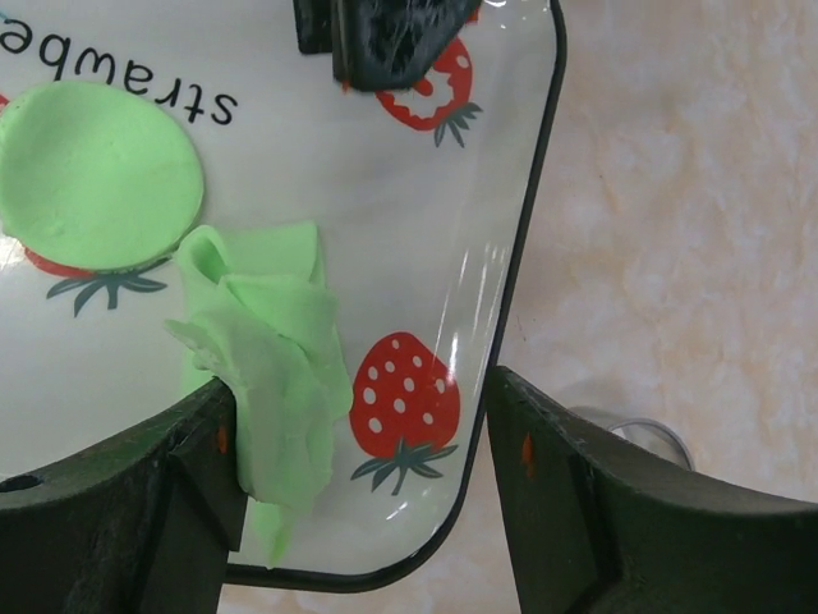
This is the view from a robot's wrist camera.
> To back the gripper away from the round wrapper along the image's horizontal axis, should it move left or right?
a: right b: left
a
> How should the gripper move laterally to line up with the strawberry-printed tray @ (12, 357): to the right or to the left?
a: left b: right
a
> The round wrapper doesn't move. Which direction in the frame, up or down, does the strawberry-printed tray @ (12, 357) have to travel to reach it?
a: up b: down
a
